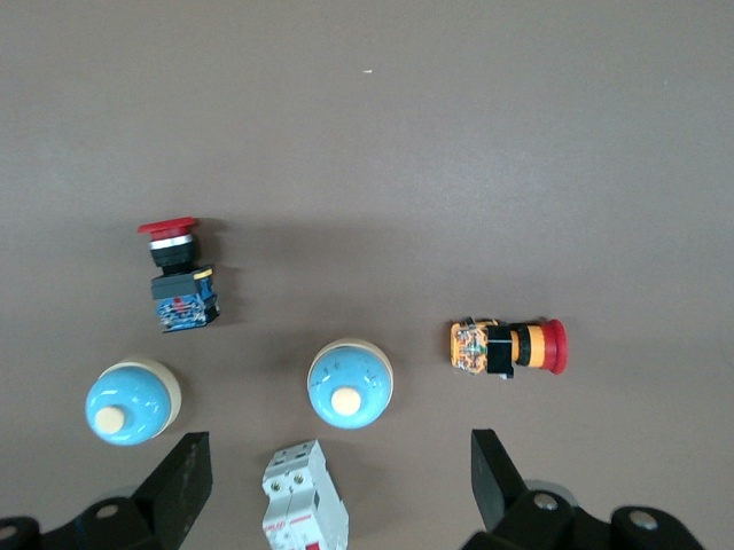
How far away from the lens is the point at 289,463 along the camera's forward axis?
0.324 m

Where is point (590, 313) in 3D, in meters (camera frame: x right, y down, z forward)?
(0.163, 0.027, 0.326)

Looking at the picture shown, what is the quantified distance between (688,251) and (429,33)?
0.241 m

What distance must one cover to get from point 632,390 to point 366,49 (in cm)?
31.7

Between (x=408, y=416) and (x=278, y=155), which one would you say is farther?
(x=408, y=416)

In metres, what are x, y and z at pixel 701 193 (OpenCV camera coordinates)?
(0.234, -0.059, 0.310)

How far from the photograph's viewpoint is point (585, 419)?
1.107 ft

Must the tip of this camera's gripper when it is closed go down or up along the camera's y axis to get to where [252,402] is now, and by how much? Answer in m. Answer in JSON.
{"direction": "down", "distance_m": 0.039}

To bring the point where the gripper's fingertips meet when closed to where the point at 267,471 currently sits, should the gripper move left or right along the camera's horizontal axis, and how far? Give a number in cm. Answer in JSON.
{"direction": "left", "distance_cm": 6.3}

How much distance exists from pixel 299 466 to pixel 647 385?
26.5cm

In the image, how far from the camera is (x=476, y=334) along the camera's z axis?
305 mm

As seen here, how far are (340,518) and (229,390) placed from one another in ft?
0.424

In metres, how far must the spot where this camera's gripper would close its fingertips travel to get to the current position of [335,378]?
0.143

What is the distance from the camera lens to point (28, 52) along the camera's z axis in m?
0.317

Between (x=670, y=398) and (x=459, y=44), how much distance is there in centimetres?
30.3

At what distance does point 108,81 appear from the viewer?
0.317 m

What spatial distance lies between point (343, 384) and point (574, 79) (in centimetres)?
26.3

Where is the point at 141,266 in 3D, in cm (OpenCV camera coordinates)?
(-17.3, -0.8, 33.5)

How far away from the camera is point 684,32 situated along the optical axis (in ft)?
0.973

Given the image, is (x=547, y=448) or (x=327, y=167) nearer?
(x=327, y=167)

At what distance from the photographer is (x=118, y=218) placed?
0.331 metres

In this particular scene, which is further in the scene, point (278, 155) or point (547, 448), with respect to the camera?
point (547, 448)

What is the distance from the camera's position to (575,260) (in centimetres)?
32.1

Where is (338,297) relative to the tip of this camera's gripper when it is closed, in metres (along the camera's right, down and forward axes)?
(-0.012, -0.044, 0.169)

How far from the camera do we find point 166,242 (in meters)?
0.301
